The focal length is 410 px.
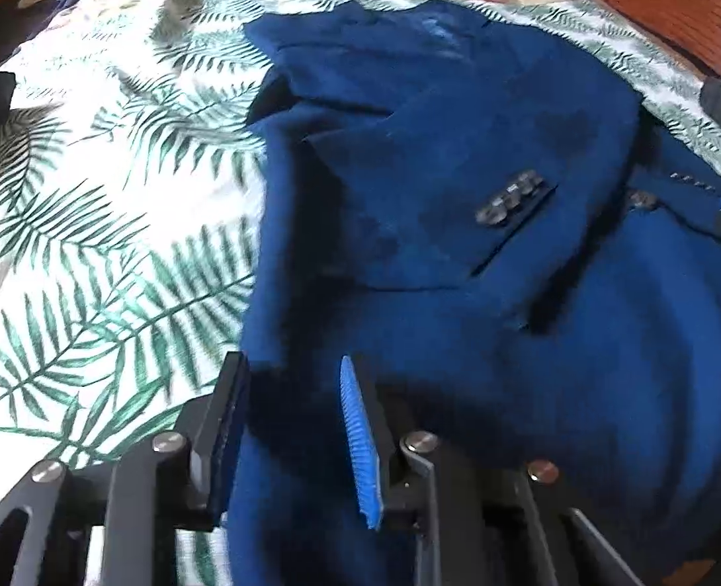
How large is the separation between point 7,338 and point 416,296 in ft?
0.595

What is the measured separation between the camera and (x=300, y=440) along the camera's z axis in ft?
0.392

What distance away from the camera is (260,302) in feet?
0.449

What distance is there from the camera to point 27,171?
0.196m

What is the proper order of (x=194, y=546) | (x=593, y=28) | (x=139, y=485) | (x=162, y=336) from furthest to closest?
(x=593, y=28) > (x=162, y=336) > (x=194, y=546) > (x=139, y=485)

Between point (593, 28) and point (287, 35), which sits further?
point (593, 28)

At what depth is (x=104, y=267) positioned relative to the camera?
0.537 feet

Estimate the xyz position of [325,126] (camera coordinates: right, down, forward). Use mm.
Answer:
(-18, -92, 212)

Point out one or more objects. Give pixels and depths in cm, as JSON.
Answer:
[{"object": "bed", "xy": [90, 218], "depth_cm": 18.2}]

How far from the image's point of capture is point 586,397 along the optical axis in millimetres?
146

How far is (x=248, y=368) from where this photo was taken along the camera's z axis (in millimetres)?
115

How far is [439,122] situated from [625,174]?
13.7cm

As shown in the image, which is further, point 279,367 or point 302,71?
point 302,71

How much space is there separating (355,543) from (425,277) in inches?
4.15

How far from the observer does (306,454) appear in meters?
0.118

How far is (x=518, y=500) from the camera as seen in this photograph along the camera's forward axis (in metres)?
0.070

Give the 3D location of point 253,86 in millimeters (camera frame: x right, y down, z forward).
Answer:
(-86, -173, 301)

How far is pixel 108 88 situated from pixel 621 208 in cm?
40.2
